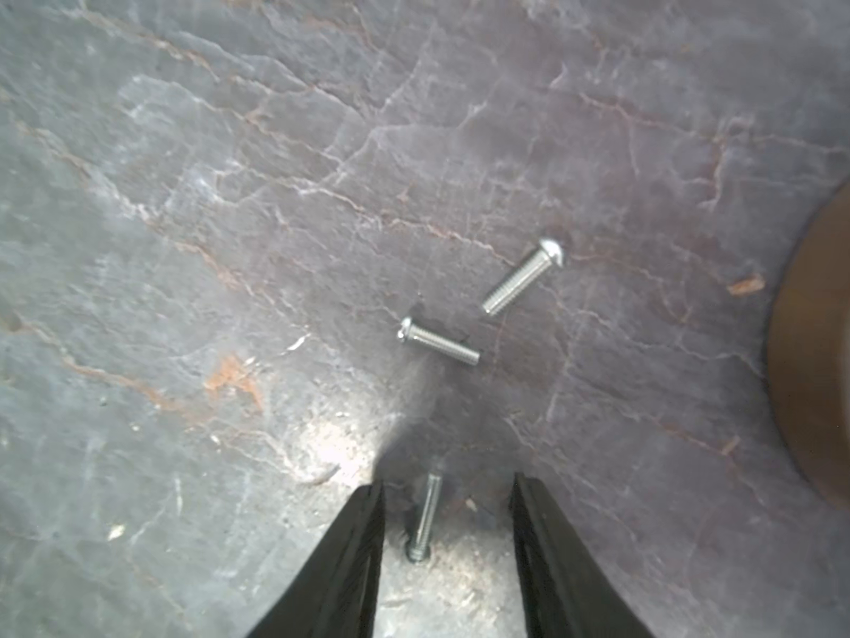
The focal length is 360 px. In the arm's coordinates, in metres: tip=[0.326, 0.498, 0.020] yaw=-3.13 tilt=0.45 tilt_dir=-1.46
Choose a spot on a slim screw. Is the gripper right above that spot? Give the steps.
Slim screw: at (419, 550)
Spot straight below the gripper: (452, 504)
Offset right in the image ≈ -0.009 m
Offset up in the image ≈ -0.013 m
Image right, in the arm's axes = (cos(yaw), sin(yaw)) = (cos(-3.13), sin(-3.13)) = (-1.000, -0.012)
Image up, in the arm's axes = (-sin(yaw), cos(yaw)) = (0.012, -1.000)
Move = offset right × image right + offset up × image up = -0.009 × (-1.000, -0.012) + (-0.013) × (0.012, -1.000) = (0.009, 0.013) m
Goal = tip + move = (0.326, 0.498) + (0.009, 0.013) = (0.335, 0.511) m
Length of the move = √(0.009² + 0.013²) = 0.016 m
Lined up (within 0.02 m)? 0.016 < 0.02, so yes
